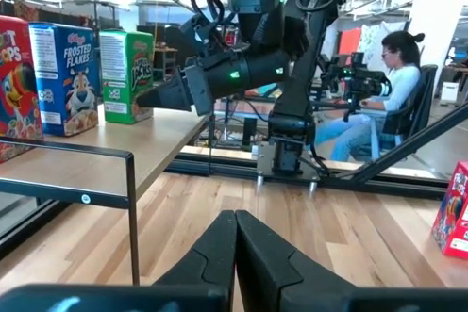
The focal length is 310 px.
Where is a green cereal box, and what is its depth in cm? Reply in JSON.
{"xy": [126, 46], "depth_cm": 39.9}
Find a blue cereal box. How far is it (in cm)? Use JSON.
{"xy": [66, 66], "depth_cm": 33.2}
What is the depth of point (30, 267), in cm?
36.5
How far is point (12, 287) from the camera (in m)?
0.334
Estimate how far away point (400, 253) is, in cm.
43.3
